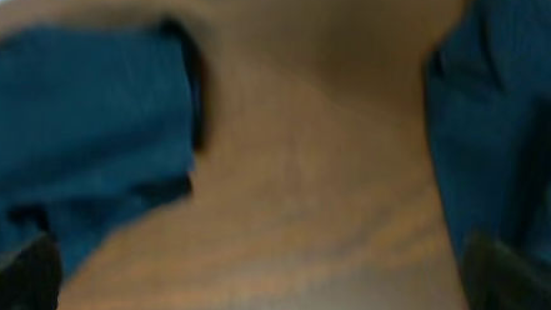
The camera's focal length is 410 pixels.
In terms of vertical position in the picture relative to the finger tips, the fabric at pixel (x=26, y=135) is further up.
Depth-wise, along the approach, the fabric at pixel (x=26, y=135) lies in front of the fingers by 21.8 cm.
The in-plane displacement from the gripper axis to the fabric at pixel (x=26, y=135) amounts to 18.9 cm to the left and 8.1 cm down.
